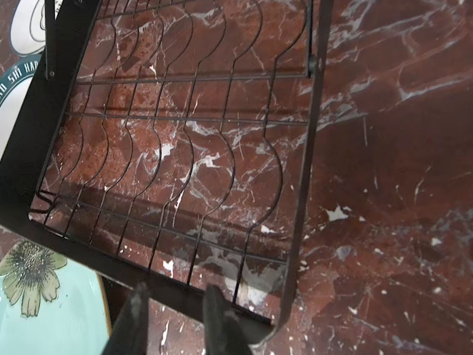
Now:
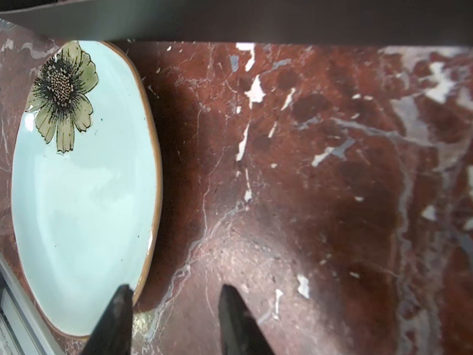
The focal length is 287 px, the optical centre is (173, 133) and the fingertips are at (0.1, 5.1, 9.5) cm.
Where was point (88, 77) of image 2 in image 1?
[58, 258]
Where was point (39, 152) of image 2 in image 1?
[3, 312]
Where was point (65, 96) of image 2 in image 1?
[35, 267]
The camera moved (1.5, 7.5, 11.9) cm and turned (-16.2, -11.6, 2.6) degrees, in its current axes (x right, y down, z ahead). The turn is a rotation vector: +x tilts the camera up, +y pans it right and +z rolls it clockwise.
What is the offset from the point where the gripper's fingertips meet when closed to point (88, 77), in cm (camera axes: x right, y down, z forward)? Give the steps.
Match in image 1: (58, 258)
Lens distortion: small, but non-square pixels can throw off triangulation
Depth ≈ 22.4 cm
Right of the camera ≈ -6.6 cm
Down from the camera ≈ -4.1 cm
Offset = (right, down, depth) − fingertips = (-6.6, -4.1, 22.4) − (0.1, 5.1, 9.5) = (-6.7, -9.2, 12.9) cm
Would closing now pinch that exact spot? no
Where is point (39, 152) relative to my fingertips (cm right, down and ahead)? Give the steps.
Match in image 1: (3, 312)
Lens distortion: small, but non-square pixels can throw off triangulation
Depth ≈ 26.9 cm
Right of the camera ≈ -12.5 cm
Down from the camera ≈ 1.6 cm
Offset = (right, down, depth) − fingertips = (-12.5, 1.6, 26.9) − (0.1, 5.1, 9.5) = (-12.6, -3.5, 17.4) cm
Would closing now pinch that exact spot? no
